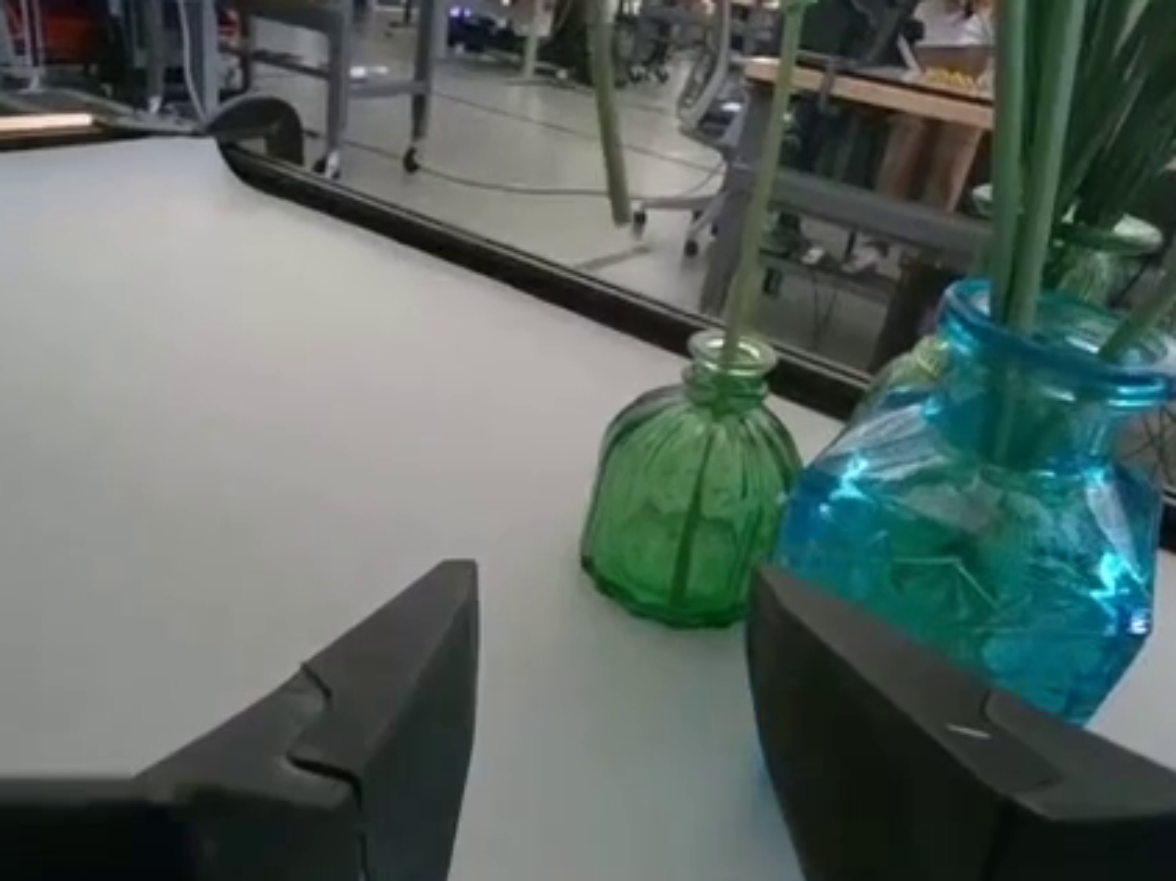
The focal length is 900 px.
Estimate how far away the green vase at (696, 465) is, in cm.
27.0
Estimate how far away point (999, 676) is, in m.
0.17
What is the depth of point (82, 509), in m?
0.28
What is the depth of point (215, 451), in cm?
31.5
